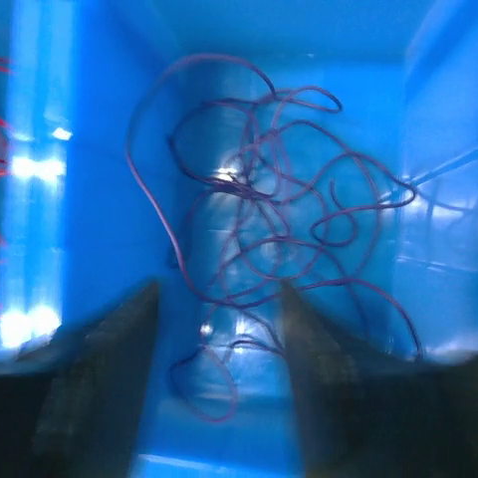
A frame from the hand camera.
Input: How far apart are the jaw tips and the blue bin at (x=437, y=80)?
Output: ~12.3 cm
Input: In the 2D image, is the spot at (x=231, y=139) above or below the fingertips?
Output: above
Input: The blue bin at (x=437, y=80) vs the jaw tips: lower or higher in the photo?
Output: higher
